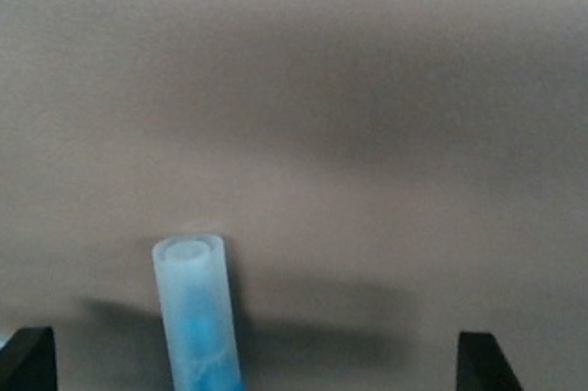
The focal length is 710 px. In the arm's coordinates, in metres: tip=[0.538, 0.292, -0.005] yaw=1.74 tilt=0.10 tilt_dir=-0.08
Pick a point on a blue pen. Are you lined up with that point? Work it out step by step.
Blue pen: at (207, 384)
Where the gripper would land: (265, 347)
Error right in the picture: about -0.013 m
Error up in the picture: about -0.004 m
Picture right, in the arm's axes = (cos(yaw), sin(yaw)) = (cos(1.74), sin(1.74)) = (-0.168, 0.986)
Picture up, in the arm's axes = (-sin(yaw), cos(yaw)) = (-0.986, -0.168)
Move = error right * picture right + error up * picture up = -0.013 * (-0.168, 0.986) + (-0.004) * (-0.986, -0.168) = (0.006, -0.012) m
Target = tip + move = (0.538, 0.292) + (0.006, -0.012) = (0.544, 0.280) m
Distance to move = sqrt(0.006^2 + (-0.012)^2) = 0.013 m
Lined up (within 0.02 m)? 0.013 < 0.02, so yes
